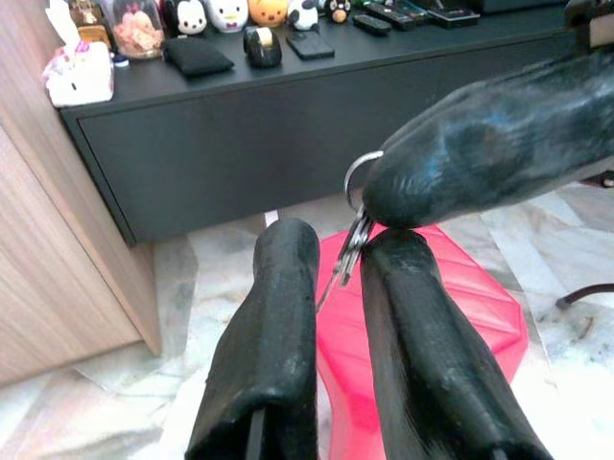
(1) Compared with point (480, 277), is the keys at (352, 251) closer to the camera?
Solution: Yes
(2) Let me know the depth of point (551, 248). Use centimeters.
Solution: 114.7 centimeters
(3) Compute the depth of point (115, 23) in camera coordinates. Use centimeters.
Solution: 80.5 centimeters
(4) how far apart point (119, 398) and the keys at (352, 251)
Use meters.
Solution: 0.957 meters
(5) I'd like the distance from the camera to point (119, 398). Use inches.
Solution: 34.3 inches
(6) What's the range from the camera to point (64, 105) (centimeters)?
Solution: 66.0 centimeters
